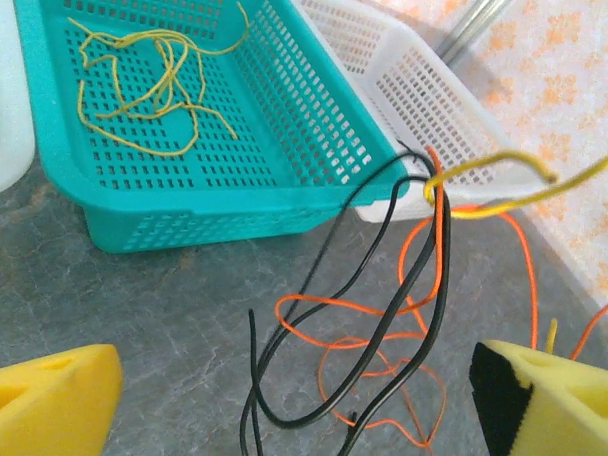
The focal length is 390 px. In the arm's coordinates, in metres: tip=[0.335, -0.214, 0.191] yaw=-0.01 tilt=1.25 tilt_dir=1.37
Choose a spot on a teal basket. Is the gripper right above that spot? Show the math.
Teal basket: at (64, 166)
Spot straight below the gripper: below the image
Offset right in the image ≈ -0.081 m
Offset up in the image ≈ 0.101 m
Image right, in the arm's axes = (cos(yaw), sin(yaw)) = (cos(-0.01), sin(-0.01)) = (1.000, -0.010)
Image up, in the arm's axes = (-sin(yaw), cos(yaw)) = (0.010, 1.000)
Move = offset right * image right + offset up * image up = -0.081 * (1.000, -0.010) + 0.101 * (0.010, 1.000) = (-0.080, 0.102) m
New position = tip + move = (0.335, -0.214) + (-0.080, 0.102) = (0.255, -0.112) m
Length of the move = sqrt((-0.080)^2 + 0.102^2) = 0.130 m
Lined up (within 0.02 m)? 0.130 >= 0.02, so no
